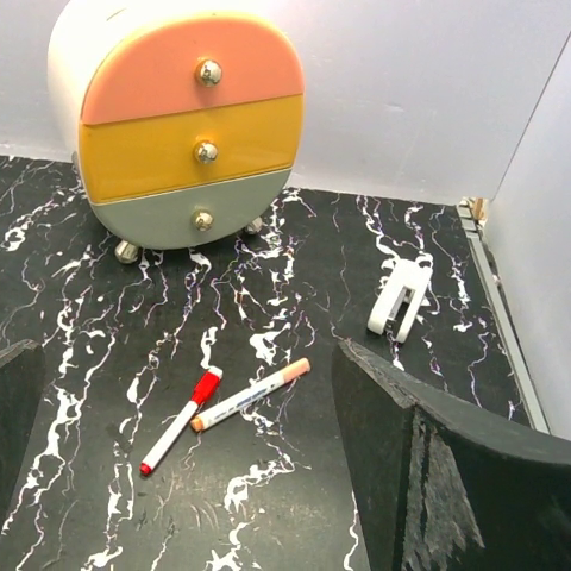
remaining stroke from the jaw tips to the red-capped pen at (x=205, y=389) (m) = 0.14
